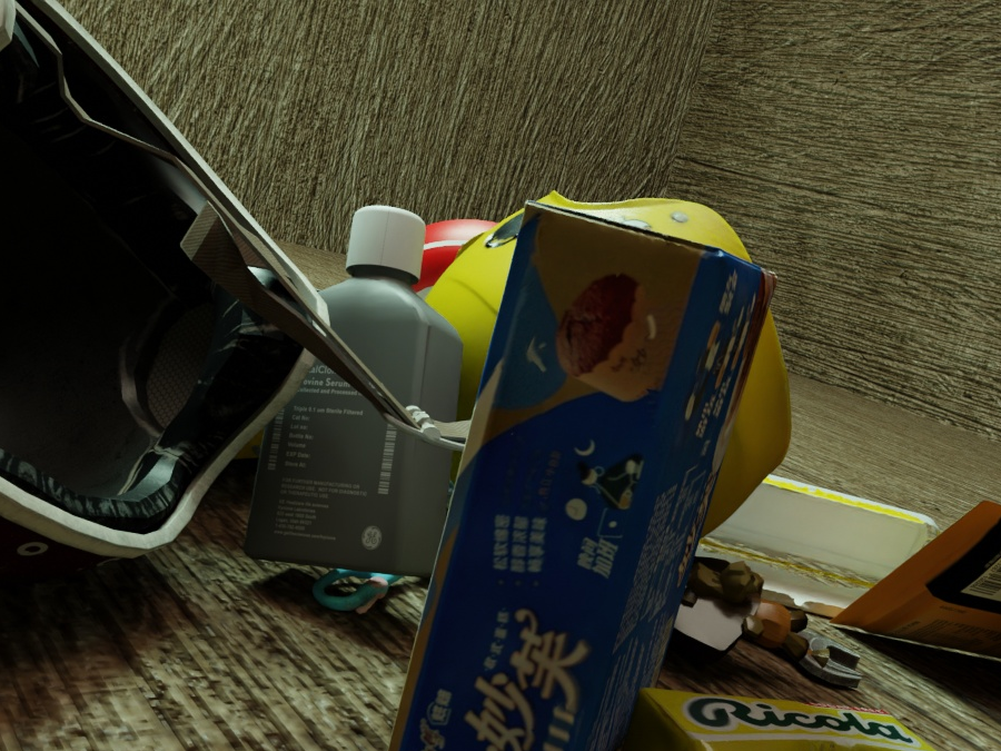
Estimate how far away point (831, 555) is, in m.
0.66
